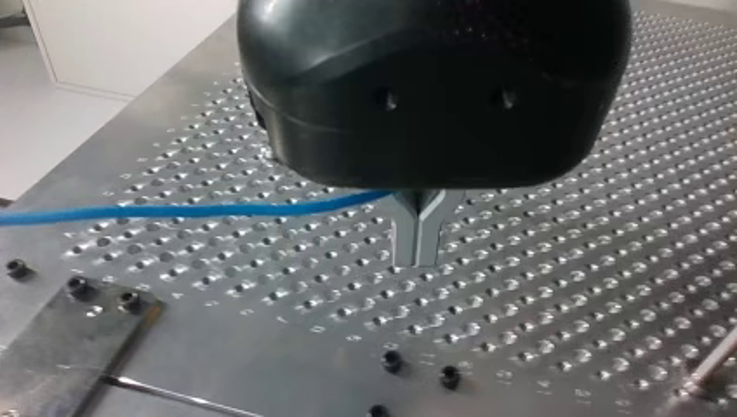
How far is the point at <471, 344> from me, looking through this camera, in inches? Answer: 11.1
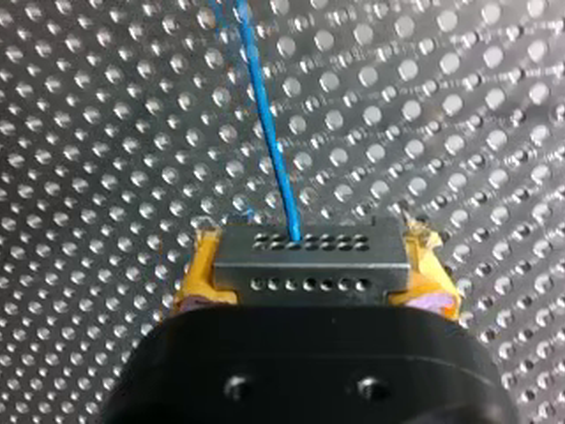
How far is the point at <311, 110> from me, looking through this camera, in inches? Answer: 11.0
